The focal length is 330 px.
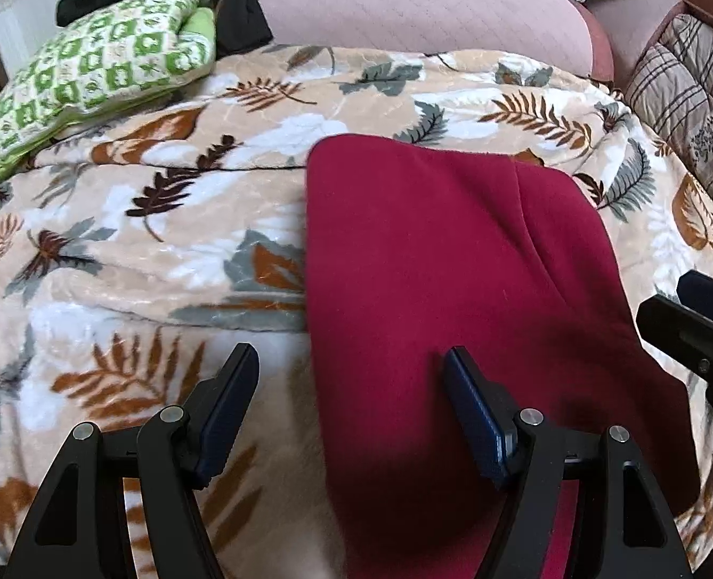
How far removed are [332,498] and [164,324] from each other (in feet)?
0.474

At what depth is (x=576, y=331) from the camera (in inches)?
5.24

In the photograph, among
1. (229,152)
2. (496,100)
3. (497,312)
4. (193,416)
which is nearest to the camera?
(193,416)

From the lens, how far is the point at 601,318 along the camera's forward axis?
0.134 metres

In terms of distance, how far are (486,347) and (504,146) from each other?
0.881 ft

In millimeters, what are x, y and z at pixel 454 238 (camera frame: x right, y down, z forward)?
(49, -25, 160)

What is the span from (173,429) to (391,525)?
0.085 metres

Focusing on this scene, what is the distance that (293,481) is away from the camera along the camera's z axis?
13.8cm

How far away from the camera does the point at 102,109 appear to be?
31.1 centimetres

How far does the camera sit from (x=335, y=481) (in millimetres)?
111

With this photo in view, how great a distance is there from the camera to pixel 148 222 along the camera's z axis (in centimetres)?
23.6

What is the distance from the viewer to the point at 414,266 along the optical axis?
0.150 m

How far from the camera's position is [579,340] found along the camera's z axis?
0.427ft

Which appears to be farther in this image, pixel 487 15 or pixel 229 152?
pixel 487 15

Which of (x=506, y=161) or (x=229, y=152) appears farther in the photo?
(x=229, y=152)

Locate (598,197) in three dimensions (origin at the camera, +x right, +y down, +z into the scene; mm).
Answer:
(243, -88, 254)

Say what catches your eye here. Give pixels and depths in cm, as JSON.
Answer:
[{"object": "pink couch", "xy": [406, 4], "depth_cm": 36.8}, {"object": "red garment", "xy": [461, 263], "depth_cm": 15.3}]

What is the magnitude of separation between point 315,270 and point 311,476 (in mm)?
100
